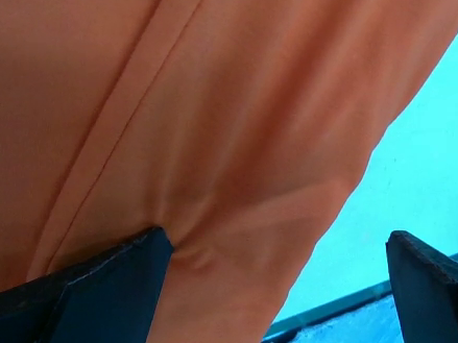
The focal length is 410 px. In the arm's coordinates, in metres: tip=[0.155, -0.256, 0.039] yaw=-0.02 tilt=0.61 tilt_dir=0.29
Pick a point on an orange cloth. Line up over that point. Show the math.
Orange cloth: at (205, 88)
Where the gripper would land: (258, 218)
Gap right in the image ≈ -0.010 m
Gap up in the image ≈ 0.053 m
Image right, in the arm's axes = (cos(yaw), sin(yaw)) = (cos(-0.02), sin(-0.02)) = (1.000, -0.020)
Image up, in the arm's axes = (-sin(yaw), cos(yaw)) = (0.020, 1.000)
Move = gap right * image right + gap up * image up = -0.010 * (1.000, -0.020) + 0.053 * (0.020, 1.000) = (-0.009, 0.053) m
New position = tip + move = (0.155, -0.256) + (-0.009, 0.053) = (0.146, -0.203) m
Length of the move = sqrt((-0.009)^2 + 0.053^2) = 0.054 m
Lined up before the move (within 0.02 m)? 0.054 >= 0.02, so no
